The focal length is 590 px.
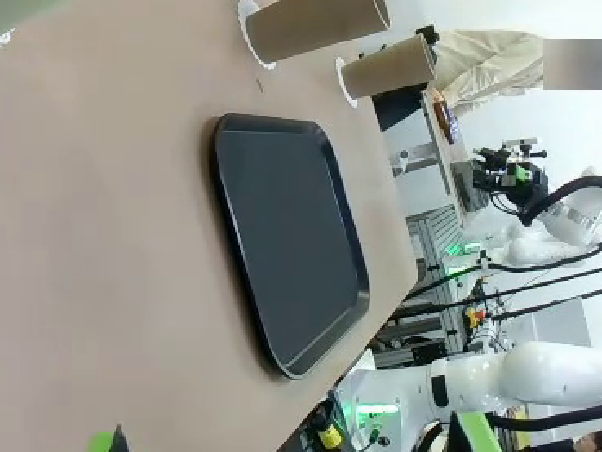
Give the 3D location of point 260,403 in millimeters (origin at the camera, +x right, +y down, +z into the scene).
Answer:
(-35, 154, 497)

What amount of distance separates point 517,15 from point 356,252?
3.10 m

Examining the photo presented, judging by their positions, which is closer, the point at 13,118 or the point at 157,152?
the point at 13,118

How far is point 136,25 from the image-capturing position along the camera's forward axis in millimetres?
468

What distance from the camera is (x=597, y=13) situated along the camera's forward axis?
3.18 m

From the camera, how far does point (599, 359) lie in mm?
885

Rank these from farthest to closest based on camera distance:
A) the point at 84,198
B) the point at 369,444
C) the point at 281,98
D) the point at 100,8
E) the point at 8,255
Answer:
the point at 369,444
the point at 281,98
the point at 100,8
the point at 84,198
the point at 8,255

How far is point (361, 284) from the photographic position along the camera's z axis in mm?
846

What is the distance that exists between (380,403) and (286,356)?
0.52 m

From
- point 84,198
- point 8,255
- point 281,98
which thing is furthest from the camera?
point 281,98

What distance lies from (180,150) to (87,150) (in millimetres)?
125

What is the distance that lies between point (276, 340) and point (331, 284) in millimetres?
207

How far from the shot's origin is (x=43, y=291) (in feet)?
1.00

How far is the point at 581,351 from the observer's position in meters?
0.91

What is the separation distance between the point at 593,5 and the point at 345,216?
320.0 cm

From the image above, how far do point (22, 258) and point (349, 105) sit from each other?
35.67 inches

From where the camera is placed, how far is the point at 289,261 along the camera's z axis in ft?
2.07

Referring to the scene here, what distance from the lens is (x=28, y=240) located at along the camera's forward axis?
1.002 ft

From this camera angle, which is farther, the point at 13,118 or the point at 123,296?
the point at 123,296

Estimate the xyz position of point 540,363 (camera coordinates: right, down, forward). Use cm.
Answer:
(39.7, 22.5, 90.8)

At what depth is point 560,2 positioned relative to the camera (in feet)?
10.68

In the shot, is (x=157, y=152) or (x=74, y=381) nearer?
(x=74, y=381)

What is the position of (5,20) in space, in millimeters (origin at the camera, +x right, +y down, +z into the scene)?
(-155, -108, 272)
